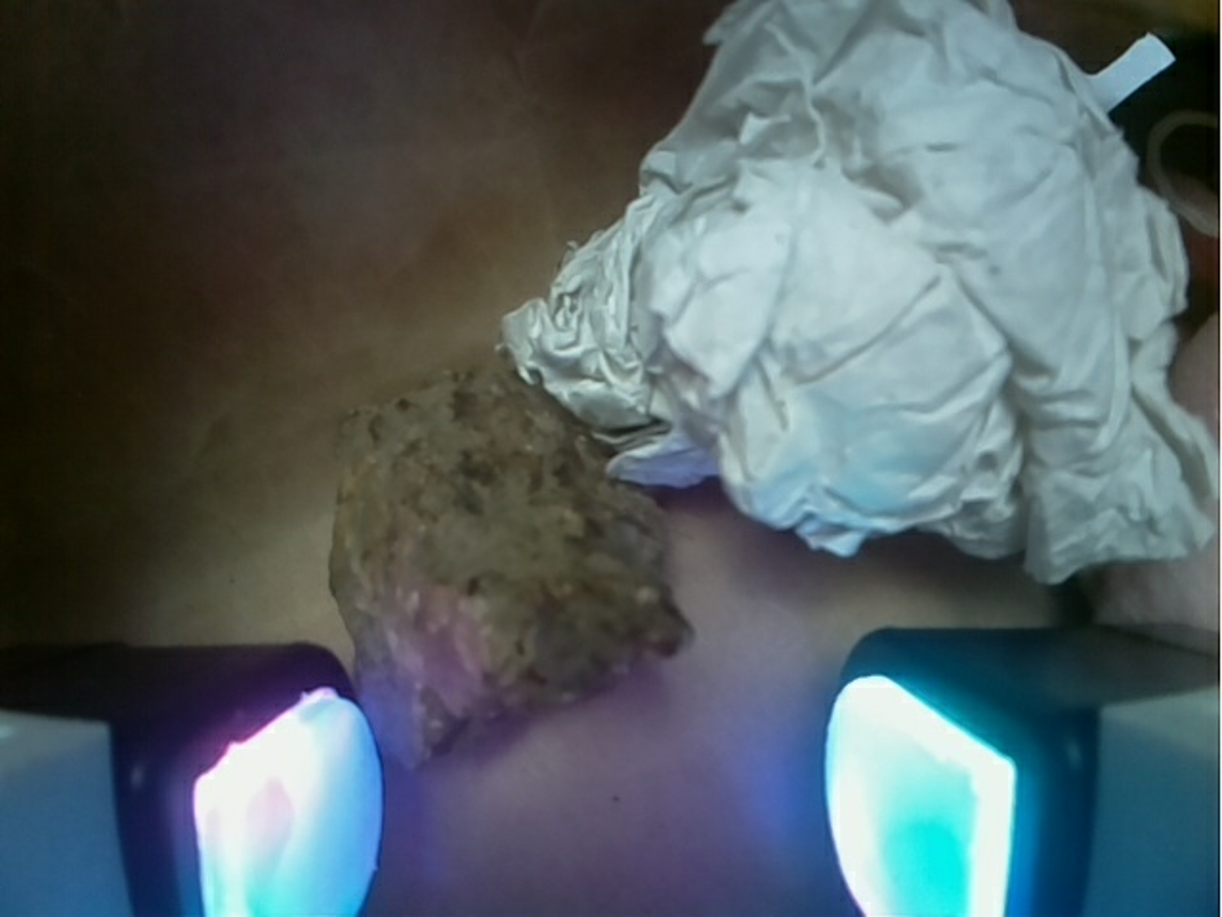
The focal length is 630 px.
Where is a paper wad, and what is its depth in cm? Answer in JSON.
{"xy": [900, 306], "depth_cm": 4.0}
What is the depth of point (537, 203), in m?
0.073
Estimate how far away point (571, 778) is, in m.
0.066
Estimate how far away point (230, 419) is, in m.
0.073
